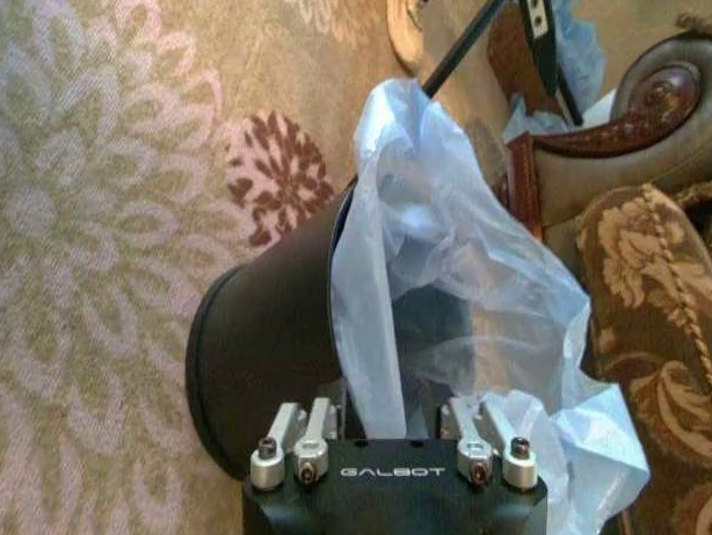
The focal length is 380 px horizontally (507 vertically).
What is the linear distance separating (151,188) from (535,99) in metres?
1.509

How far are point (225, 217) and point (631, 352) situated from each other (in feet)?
2.414

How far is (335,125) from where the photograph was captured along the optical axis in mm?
753

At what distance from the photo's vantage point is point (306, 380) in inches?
12.27

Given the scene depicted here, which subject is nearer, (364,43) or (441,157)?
(441,157)

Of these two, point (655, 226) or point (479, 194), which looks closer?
point (479, 194)

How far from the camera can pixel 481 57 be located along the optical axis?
4.839 feet

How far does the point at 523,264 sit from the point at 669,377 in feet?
1.631

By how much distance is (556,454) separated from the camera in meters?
0.260

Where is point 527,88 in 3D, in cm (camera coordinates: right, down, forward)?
(69.2, -54.1, 151.3)

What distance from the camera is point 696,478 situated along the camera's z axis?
57.4 cm

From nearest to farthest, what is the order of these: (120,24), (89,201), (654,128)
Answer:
(89,201)
(120,24)
(654,128)

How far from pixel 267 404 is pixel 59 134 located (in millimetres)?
318

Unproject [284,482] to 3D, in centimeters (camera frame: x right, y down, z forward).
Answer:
(-2.4, 5.3, 12.4)

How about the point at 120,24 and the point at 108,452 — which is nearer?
the point at 108,452

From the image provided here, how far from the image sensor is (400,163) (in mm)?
353

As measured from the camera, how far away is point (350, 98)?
812 millimetres

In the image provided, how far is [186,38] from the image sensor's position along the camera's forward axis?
54.9 cm

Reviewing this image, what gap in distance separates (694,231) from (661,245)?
3.33 inches

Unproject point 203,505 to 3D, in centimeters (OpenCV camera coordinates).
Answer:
(-17.4, 20.4, 42.9)

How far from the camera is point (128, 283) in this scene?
1.398 ft

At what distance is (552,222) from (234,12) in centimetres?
83.9

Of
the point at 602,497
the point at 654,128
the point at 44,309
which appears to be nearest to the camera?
the point at 602,497
